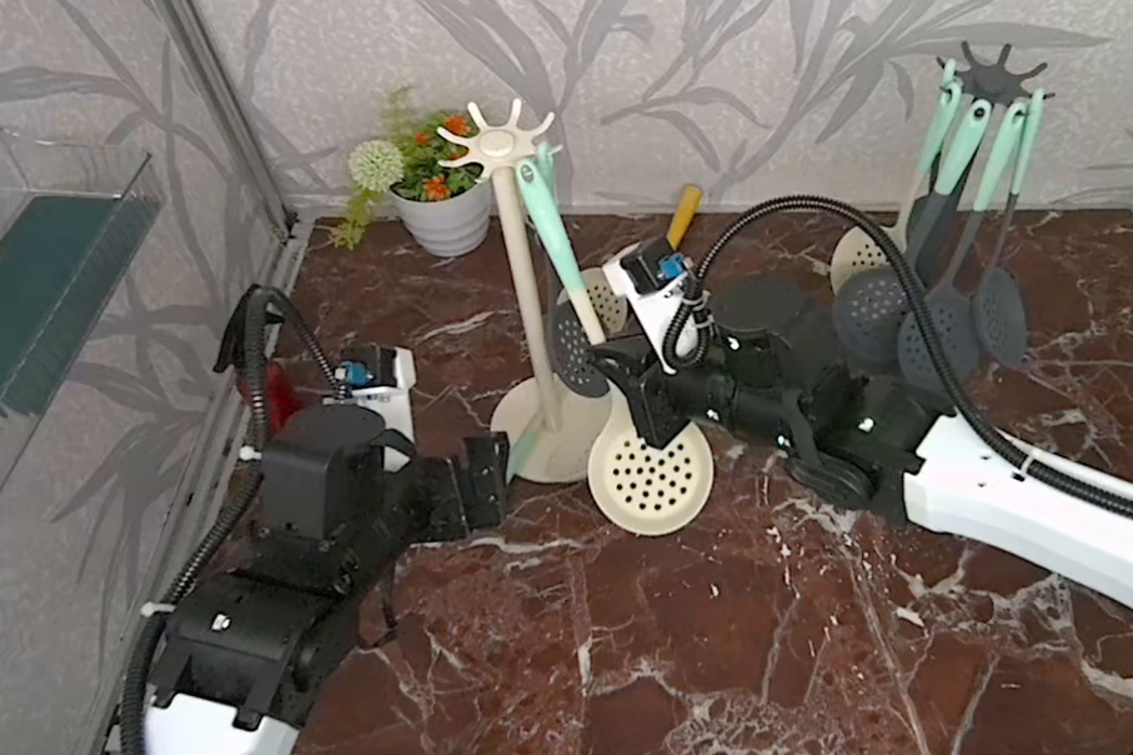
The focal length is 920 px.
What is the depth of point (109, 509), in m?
0.918
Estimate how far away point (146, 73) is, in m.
0.984
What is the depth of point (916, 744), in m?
0.813
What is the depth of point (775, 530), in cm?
94.6
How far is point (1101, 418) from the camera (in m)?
1.033
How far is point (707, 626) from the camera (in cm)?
88.3
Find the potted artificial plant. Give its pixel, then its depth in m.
(441, 209), 1.090 m
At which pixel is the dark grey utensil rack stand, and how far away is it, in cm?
(1009, 84), 77.5 cm
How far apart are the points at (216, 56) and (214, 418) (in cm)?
42.1
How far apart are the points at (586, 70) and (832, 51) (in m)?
0.294
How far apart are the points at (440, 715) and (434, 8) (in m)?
0.734
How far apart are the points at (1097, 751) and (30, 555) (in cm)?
95.6
